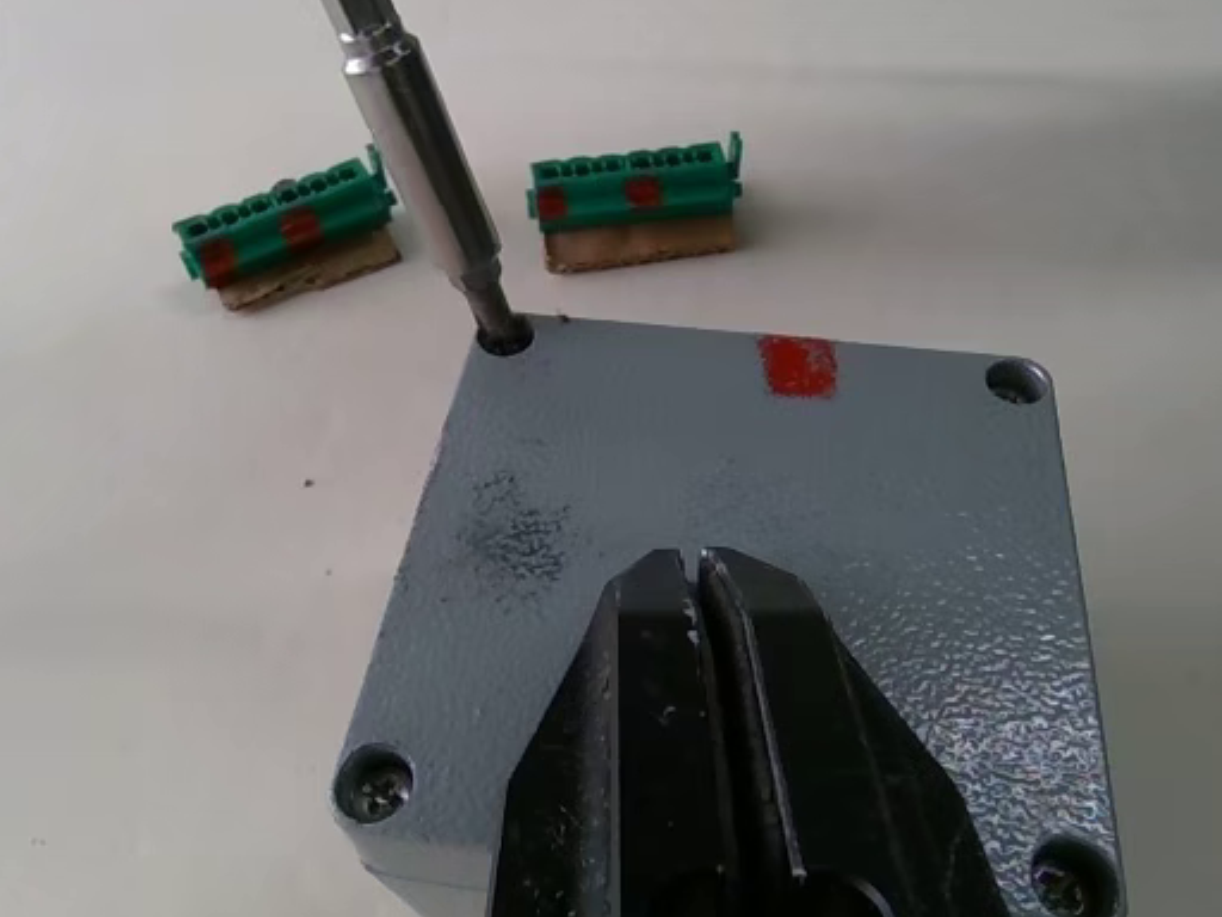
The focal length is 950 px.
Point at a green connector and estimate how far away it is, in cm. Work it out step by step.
Location: (254, 235)
Endpoints: (273, 189), (298, 253)
Size in pixels = sqrt((298 - 273)^2 + (253 - 189)^2) = 69 px
Real size: about 1.5 cm
Distance from the camera = focal length * real size / size in pixels = 950 * 1.5 / 69 = 20.7 cm
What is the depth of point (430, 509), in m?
0.115
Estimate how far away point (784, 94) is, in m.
0.254
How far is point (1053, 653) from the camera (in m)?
0.102
